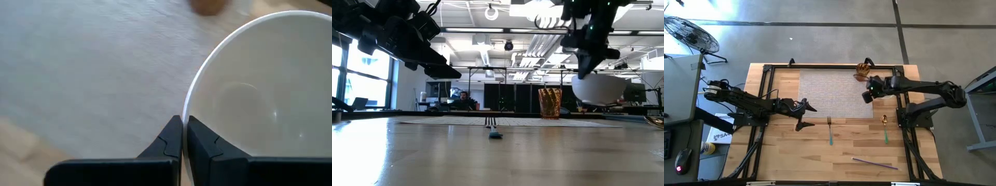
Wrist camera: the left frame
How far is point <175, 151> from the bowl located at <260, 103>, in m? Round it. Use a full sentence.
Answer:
From point <175, 151> to the bowl located at <260, 103> it is 0.10m.
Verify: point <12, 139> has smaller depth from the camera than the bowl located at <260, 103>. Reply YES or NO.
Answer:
NO.
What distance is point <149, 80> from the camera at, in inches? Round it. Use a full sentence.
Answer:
The z-distance from the camera to point <149, 80> is 9in.
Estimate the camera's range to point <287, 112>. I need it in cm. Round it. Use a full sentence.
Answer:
Point <287, 112> appears at a camera distance of 14cm.
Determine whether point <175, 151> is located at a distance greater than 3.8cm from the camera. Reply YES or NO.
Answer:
YES.
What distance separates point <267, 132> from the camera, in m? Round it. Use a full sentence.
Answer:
Measured from the camera, point <267, 132> is 0.14m away.
